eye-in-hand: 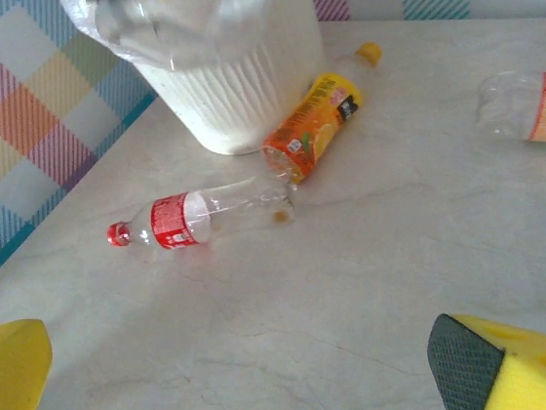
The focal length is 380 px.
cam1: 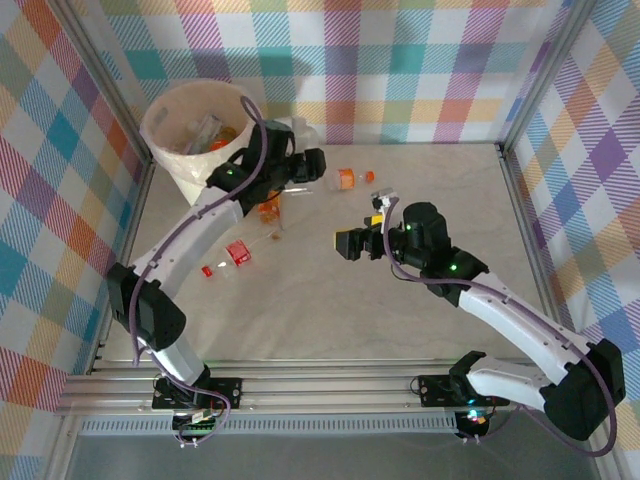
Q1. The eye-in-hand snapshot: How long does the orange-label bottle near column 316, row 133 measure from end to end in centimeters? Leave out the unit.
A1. 13.4

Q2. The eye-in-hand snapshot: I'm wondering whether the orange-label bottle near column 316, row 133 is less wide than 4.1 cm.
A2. no

